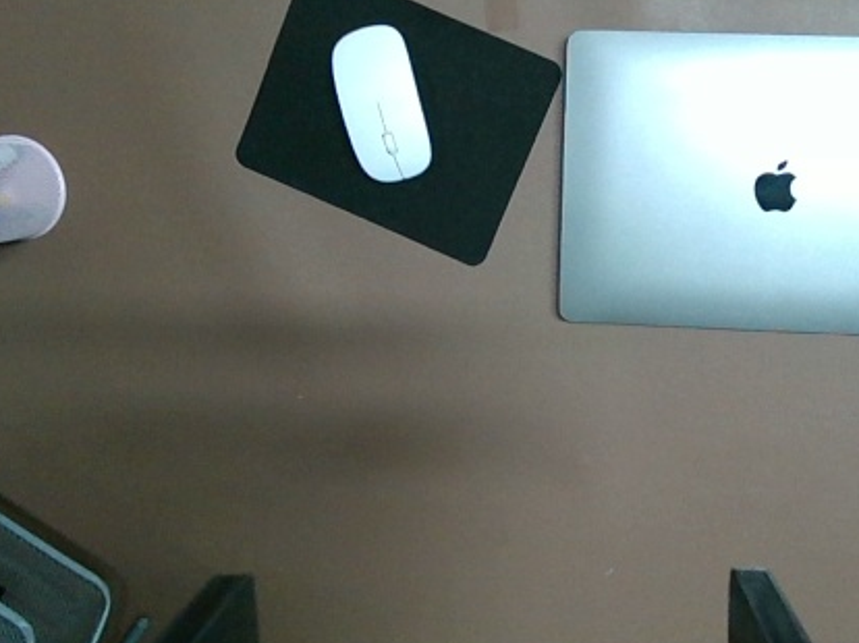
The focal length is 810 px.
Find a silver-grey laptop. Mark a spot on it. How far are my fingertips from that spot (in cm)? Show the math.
Where the fingertips would meet: at (497, 588), depth ≈ 16.4 cm
Silver-grey laptop: at (764, 183), depth ≈ 57.5 cm
Forward = object depth − fingertip depth = 57.5 − 16.4 = 41.1 cm
Right of the fingertips ≈ 16.5 cm
Down from the fingertips ≈ -13.5 cm
Straight-line distance = √(forward² + right² + down²) = √(41.1² + 16.5² + (-13.5)²) = 46.3 cm
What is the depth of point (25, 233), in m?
0.600
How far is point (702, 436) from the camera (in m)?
0.608
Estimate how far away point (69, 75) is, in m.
0.608
